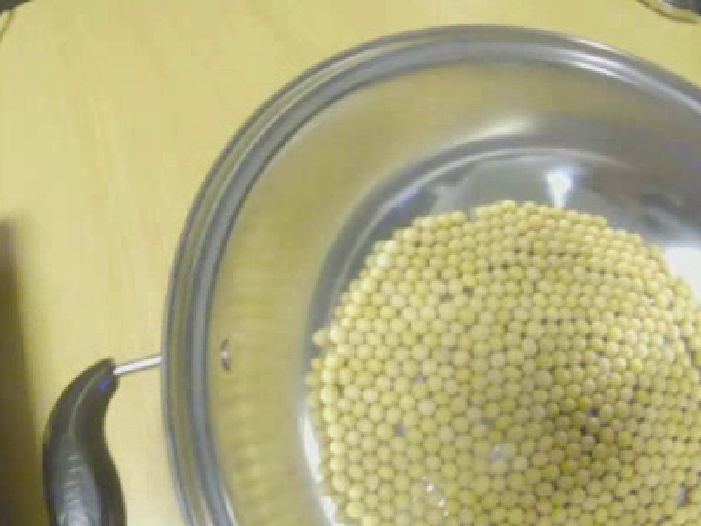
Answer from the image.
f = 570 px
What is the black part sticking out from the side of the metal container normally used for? It is a handle, used for holding and lifting the container.
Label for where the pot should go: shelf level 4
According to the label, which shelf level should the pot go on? The pot should go on shelf level 4.
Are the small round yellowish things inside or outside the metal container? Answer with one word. Inside
Distance from the wooden table at [84, 73] to the steel pot at [266, 282], in inches? No need to be exact. Digits only. 11
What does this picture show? A shiny metal pot with a black handle sits on a light wooden surface, with many small, round, pale yellow beans or bean-like balls inside it.
Who's farther from the camera here, the wooden table at [84, 73] or the steel pot at [266, 282]? wooden table
